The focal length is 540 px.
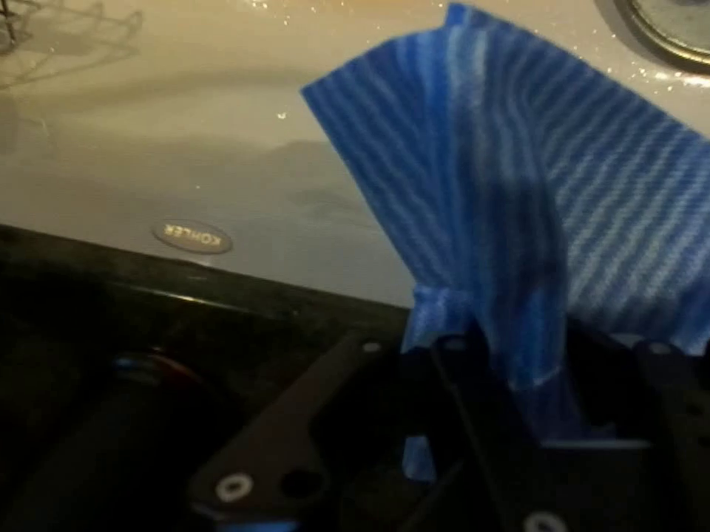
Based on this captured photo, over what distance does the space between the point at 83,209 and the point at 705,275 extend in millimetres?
236

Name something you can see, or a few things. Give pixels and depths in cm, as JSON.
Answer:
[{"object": "blue striped cloth", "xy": [617, 199], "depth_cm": 14.7}]

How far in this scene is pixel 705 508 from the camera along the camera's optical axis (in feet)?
0.23

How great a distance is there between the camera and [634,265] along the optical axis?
147 mm

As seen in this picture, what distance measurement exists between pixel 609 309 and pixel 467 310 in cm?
4.4

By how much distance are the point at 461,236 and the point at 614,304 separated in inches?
2.06

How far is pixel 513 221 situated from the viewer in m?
0.13

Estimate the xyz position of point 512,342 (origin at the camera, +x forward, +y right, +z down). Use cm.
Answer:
(13.0, 3.9, 1.9)

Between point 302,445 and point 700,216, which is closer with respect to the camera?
point 302,445

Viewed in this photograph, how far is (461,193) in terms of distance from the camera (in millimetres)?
132

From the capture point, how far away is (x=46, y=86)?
0.858 feet

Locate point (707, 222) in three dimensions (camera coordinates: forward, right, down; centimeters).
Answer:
(14.6, 10.0, -1.3)

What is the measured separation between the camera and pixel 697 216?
0.15m

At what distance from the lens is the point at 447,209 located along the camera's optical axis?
0.14 m

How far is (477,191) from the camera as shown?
0.13m

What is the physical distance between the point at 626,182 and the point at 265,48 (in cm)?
17.2

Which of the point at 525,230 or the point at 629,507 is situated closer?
the point at 629,507
